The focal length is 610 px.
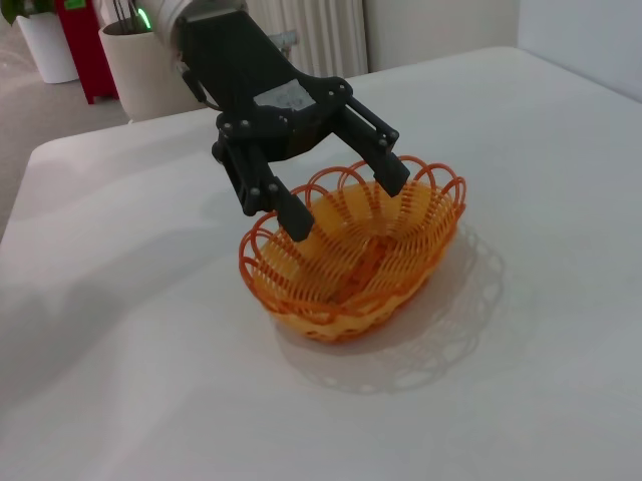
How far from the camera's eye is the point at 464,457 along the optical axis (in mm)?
275

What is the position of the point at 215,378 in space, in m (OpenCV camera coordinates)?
(-0.062, 0.076, 0.337)

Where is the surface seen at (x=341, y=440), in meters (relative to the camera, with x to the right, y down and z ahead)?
(0.007, 0.095, 0.291)

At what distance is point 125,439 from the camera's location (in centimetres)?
30.9

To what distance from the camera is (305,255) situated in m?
0.411

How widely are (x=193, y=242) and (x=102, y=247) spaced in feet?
0.238

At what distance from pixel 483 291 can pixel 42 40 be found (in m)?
2.455

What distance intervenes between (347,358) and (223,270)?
0.130 meters

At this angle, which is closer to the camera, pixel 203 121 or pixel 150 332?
pixel 150 332

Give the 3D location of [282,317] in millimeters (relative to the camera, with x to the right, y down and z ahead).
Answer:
(-26, 43, 346)

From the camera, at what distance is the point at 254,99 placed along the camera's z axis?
0.324m

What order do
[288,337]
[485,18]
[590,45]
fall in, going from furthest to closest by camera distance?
[485,18], [590,45], [288,337]

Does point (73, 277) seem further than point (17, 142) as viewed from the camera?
No

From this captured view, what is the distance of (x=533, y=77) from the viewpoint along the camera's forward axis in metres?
0.663

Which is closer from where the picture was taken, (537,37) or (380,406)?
(380,406)

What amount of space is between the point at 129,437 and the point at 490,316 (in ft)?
0.674

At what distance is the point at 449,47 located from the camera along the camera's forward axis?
47.00 inches

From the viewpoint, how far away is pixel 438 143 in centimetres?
55.2

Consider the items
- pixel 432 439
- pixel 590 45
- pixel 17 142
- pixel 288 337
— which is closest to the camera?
pixel 432 439

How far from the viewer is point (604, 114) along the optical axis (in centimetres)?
56.1

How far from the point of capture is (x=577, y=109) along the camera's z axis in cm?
57.7

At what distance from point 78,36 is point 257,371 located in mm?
2147

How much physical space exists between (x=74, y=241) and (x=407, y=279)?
0.286m
